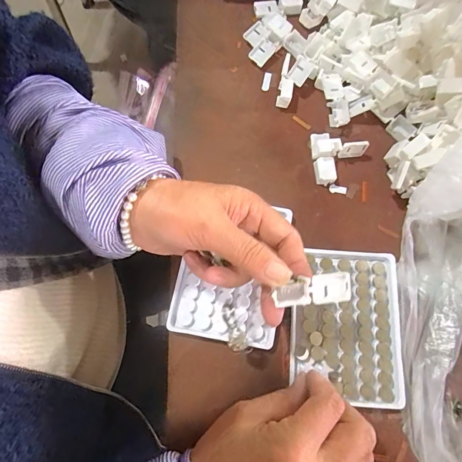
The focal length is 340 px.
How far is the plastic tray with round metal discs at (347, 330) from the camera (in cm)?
30.1
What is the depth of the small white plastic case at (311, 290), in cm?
24.1
